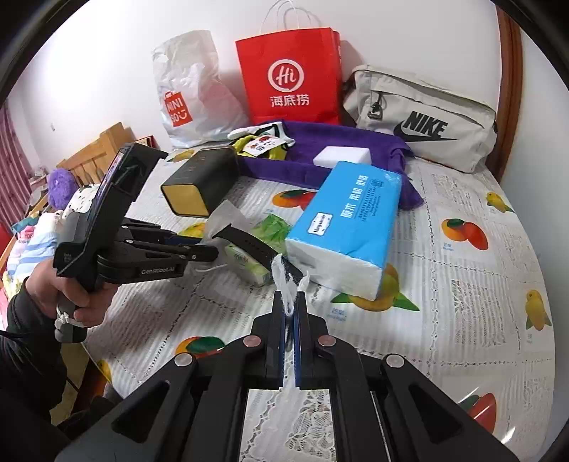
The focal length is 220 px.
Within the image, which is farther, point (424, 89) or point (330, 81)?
point (330, 81)

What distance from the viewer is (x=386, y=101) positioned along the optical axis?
352 mm

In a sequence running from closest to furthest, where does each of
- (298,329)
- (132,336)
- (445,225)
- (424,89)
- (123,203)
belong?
(298,329) → (123,203) → (132,336) → (445,225) → (424,89)

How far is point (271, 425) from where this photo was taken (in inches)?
4.97

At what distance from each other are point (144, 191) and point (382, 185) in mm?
481

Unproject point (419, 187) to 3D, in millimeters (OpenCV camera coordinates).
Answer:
(218, -91, 312)

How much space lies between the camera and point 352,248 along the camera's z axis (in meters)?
0.172

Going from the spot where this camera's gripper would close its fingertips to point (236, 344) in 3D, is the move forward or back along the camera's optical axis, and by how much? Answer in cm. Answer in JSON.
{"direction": "back", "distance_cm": 5.4}

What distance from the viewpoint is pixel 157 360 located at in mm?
168

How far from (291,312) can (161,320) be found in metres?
0.177

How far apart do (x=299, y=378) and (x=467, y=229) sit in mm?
313

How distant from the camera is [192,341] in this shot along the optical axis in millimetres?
183

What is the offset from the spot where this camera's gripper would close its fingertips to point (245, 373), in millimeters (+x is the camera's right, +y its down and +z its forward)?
(-16, 10, -63)

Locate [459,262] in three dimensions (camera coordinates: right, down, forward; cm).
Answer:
(20.6, 2.5, 20.6)

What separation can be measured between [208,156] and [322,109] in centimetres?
29.4

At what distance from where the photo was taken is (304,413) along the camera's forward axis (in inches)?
5.20

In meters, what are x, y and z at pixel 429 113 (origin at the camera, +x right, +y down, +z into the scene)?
(0.281, -0.255, 0.315)

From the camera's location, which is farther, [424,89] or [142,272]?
[424,89]

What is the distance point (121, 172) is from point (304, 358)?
0.527 feet

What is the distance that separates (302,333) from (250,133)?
1.494 feet

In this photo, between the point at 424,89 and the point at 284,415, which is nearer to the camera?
the point at 284,415

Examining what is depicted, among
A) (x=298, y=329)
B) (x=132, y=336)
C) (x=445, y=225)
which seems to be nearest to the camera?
(x=298, y=329)

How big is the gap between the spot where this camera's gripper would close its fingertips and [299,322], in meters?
0.037

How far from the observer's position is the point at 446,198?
0.288 metres

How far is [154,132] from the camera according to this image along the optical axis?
73.0cm

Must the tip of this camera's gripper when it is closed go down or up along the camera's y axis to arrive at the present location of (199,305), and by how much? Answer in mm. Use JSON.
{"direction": "down", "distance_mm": 30}

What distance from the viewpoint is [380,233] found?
0.178m
